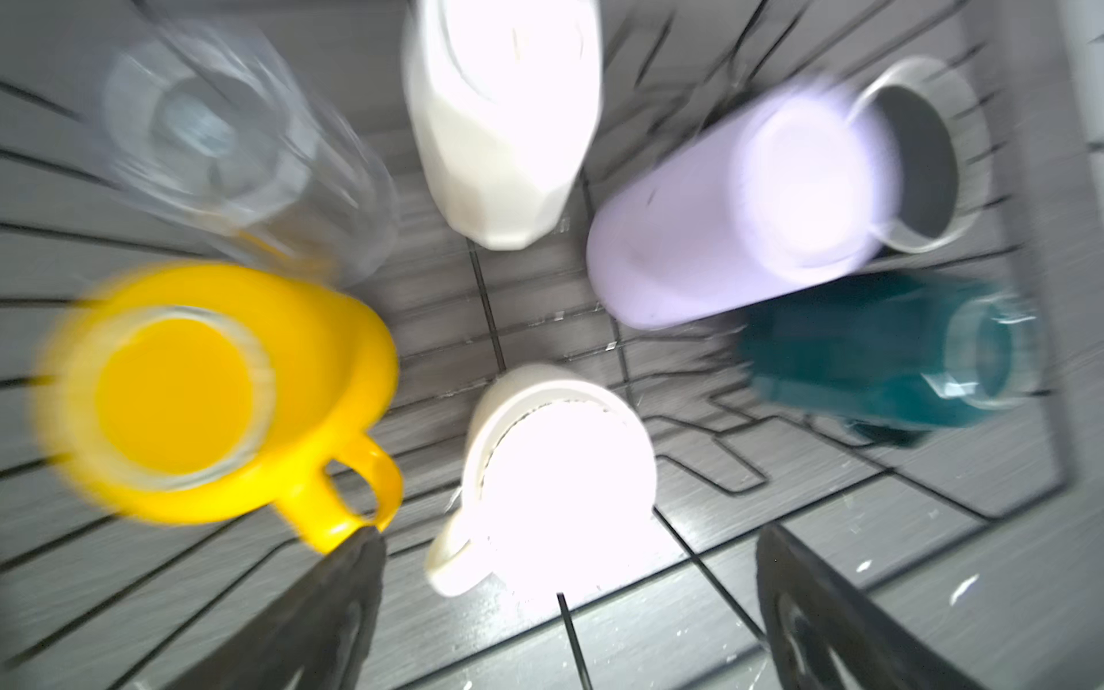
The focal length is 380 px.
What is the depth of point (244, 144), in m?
0.123
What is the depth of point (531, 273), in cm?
25.8
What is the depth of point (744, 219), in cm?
12.0
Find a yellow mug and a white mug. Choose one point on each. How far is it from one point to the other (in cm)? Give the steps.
Yellow mug: at (224, 372), depth: about 11.2 cm
White mug: at (558, 485), depth: about 15.1 cm
Difference across the image: about 10.7 cm
Depth difference = 15.1 - 11.2 = 3.9 cm
Distance = sqrt(difference across the image^2 + depth difference^2) = sqrt(10.7^2 + 3.9^2) = 11.4 cm
